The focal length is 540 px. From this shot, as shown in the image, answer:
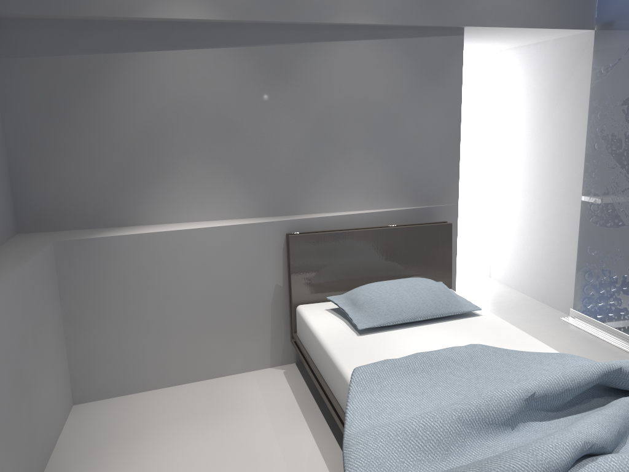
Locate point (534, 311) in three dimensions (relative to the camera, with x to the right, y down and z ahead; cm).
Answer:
(167, 57, 415)

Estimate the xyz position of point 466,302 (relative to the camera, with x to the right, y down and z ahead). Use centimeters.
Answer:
(83, 36, 297)

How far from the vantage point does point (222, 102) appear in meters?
3.08

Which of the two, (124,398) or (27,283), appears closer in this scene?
(27,283)

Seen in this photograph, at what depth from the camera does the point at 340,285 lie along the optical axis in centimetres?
323

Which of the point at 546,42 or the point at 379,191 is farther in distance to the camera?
the point at 546,42

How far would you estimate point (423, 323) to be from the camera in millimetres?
2809

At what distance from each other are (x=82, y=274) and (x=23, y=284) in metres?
0.55

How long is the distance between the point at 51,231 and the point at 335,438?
1.87 metres

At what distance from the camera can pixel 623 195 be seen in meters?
3.44

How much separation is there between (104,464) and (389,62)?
2.62m

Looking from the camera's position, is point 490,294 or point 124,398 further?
point 490,294

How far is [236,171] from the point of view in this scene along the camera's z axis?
3173 millimetres

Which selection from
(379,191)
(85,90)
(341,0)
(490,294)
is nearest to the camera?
(85,90)

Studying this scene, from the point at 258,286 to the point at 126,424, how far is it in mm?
1005

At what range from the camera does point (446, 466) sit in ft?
5.28

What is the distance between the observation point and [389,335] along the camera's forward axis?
2669mm

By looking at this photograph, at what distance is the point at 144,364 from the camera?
9.89 feet

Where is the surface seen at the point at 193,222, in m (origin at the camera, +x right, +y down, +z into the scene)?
(-0.70, -0.08, 3.16)

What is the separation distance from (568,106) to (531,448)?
10.2ft

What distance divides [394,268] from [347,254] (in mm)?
310

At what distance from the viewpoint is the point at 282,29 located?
308cm

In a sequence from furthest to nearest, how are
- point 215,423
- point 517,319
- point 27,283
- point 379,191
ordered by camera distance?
1. point 517,319
2. point 379,191
3. point 215,423
4. point 27,283
